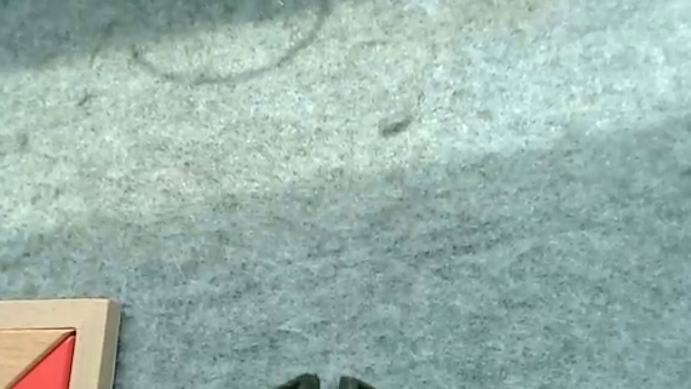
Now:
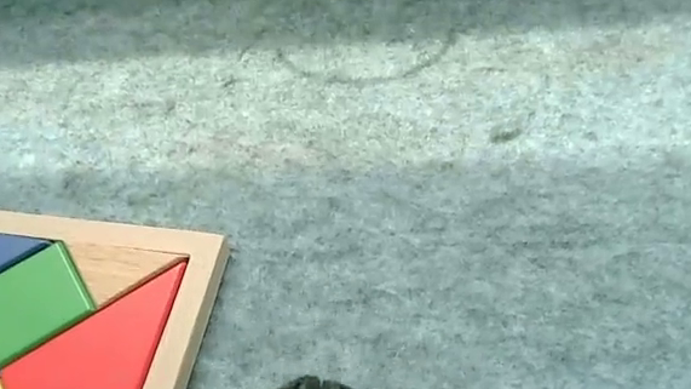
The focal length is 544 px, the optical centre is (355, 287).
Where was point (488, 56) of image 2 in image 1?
[368, 26]
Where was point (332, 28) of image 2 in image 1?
[189, 11]
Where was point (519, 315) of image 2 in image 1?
[428, 336]
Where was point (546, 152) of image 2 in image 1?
[440, 141]
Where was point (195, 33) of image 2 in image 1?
[33, 38]
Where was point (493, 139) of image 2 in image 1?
[382, 134]
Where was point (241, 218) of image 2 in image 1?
[127, 268]
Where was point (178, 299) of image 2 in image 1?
[73, 378]
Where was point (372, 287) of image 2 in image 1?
[275, 328]
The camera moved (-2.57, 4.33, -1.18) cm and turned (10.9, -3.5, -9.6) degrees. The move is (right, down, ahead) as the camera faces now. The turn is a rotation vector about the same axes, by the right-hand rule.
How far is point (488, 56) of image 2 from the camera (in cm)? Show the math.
In image 1: (368, 26)
Lens distortion: small
Without the rotation = (368, 26) rotated by (-10.9, 3.5, 9.6) degrees = (432, 151)
Disparity in y = 151 − 56 = 95 px
Pixels from centre = 151 − 287 = -136 px
Depth = (focal length × move down − pixels from centre × move ahead) ÷ disparity = (544 × 4.33 − (-136) × (-1.18)) ÷ 95 = (2355.52 − 160.48) ÷ 95 = 2195.04 ÷ 95 = 23.1 cm
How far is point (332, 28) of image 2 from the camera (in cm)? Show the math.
In image 1: (189, 11)
Lens distortion: small
Without the rotation = (189, 11) rotated by (-10.9, 3.5, 9.6) degrees = (271, 115)
Disparity in y = 115 − 28 = 87 px
Pixels from centre = 115 − 287 = -172 px
Depth = (focal length × move down − pixels from centre × move ahead) ÷ disparity = (544 × 4.33 − (-172) × (-1.18)) ÷ 87 = (2355.52 − 202.96) ÷ 87 = 2152.56 ÷ 87 = 24.7 cm
